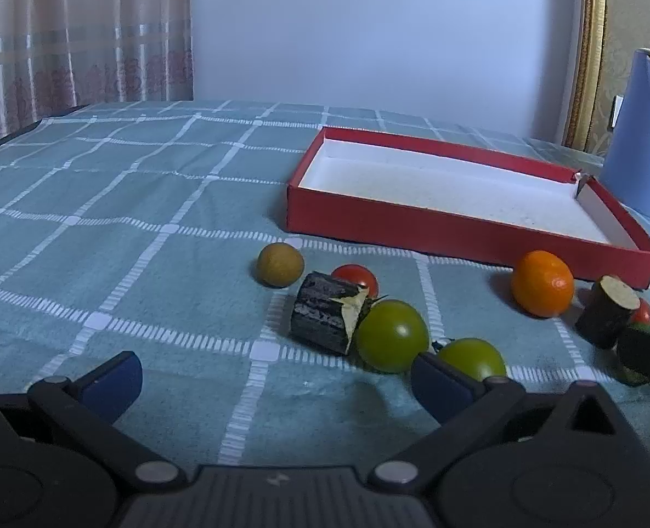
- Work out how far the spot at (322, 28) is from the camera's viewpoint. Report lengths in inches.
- 42.4 inches
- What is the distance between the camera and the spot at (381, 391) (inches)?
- 6.9 inches
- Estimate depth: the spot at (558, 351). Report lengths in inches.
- 8.2 inches
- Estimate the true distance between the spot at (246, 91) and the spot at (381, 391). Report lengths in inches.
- 50.0 inches
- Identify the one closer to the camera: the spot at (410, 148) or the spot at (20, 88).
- the spot at (410, 148)
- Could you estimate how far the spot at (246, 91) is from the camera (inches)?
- 49.1 inches
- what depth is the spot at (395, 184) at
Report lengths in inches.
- 15.0 inches
